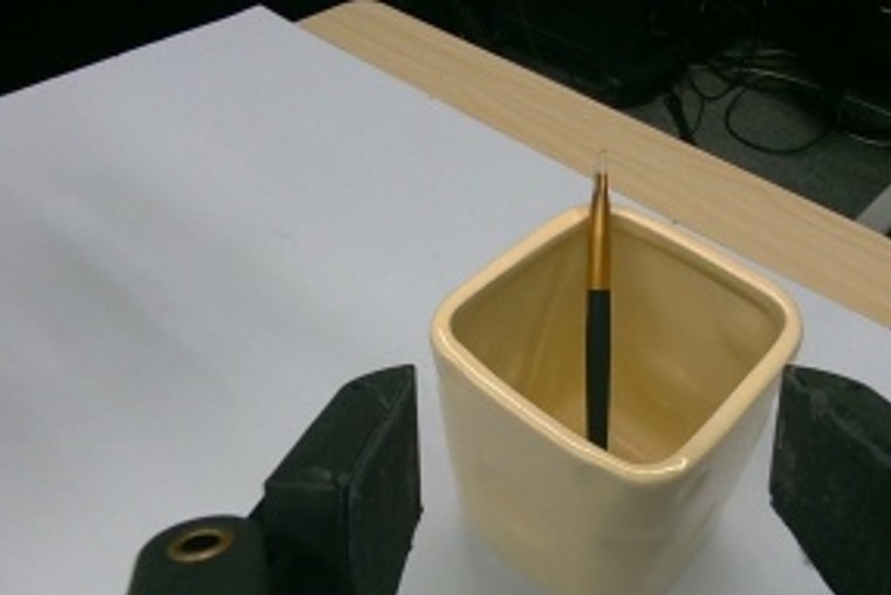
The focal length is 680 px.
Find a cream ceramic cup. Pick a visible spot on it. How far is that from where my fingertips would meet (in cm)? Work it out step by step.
Where the fingertips would meet: at (594, 412), depth ≈ 11.2 cm
Cream ceramic cup: at (593, 518), depth ≈ 16.9 cm
Forward = object depth - fingertip depth = 16.9 - 11.2 = 5.7 cm
Right of the fingertips ≈ 0.4 cm
Down from the fingertips ≈ 3.0 cm
Total distance = sqrt(forward^2 + right^2 + down^2) = sqrt(5.7^2 + 0.4^2 + 3.0^2) = 6.5 cm
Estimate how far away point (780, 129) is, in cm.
164.7
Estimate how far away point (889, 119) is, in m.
1.673
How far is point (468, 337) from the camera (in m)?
0.197
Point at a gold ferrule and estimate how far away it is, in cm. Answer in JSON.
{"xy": [599, 219], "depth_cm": 20.7}
